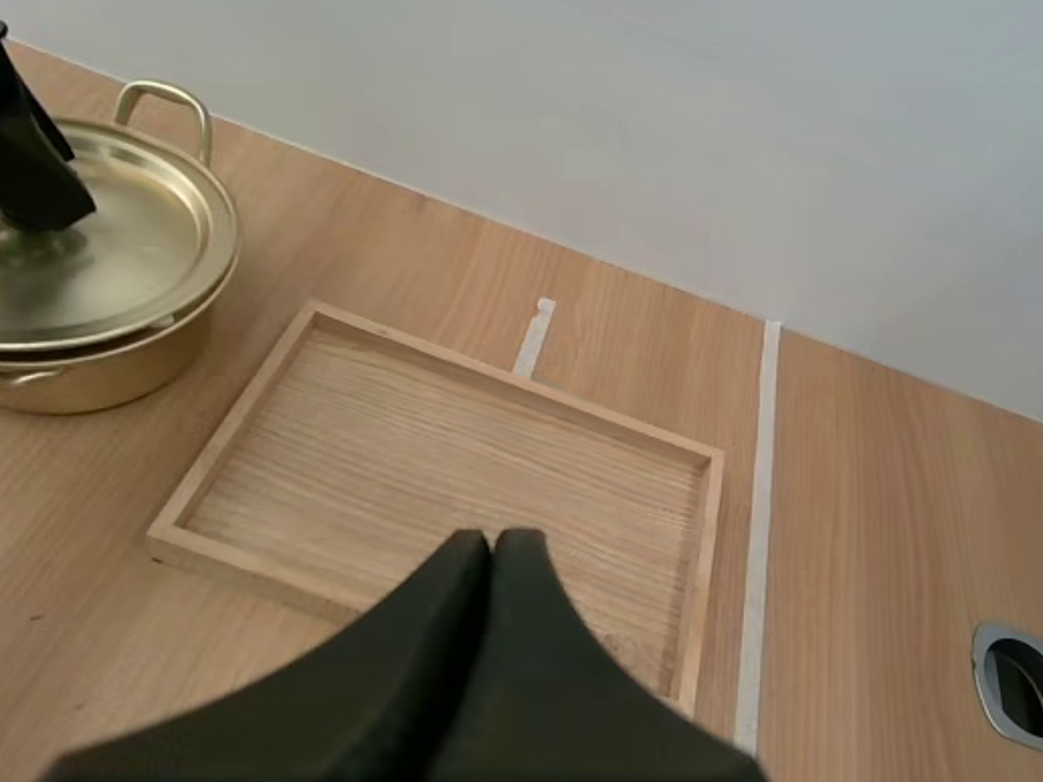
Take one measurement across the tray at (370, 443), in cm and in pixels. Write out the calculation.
Actual size ≈ 26.1 cm
Edges: (221, 424), (708, 596)
Size in the image = √((708 − 221)² + (596 − 424)²) = 516 px
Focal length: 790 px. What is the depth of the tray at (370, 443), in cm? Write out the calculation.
Depth = focal length × actual size / size in the image = 790 × 26.1 / 516 = 40.0 cm
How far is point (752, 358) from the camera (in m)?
0.558
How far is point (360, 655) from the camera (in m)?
0.074
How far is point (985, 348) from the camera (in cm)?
56.4
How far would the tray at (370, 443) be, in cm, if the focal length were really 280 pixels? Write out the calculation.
Depth = focal length × actual size / size in the image = 280 × 26.1 / 516 = 14.2 cm
